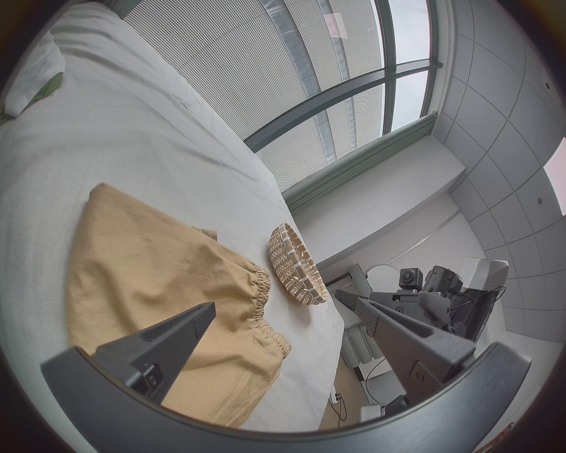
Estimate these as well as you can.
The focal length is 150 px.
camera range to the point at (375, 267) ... 206 centimeters
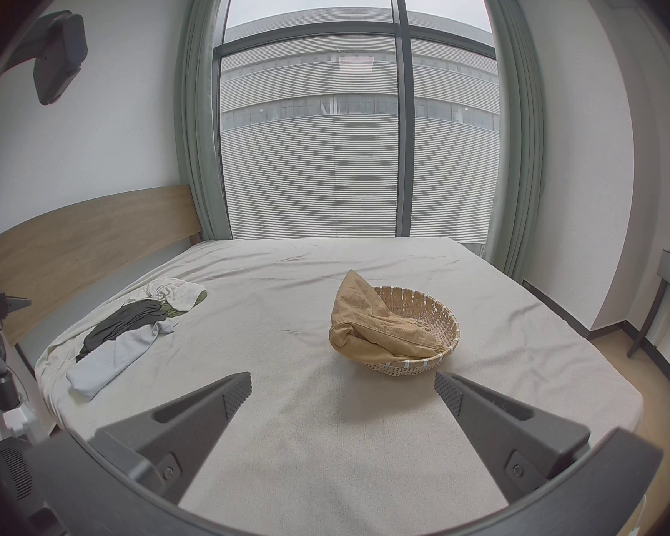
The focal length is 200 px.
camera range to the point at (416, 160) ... 121 centimeters
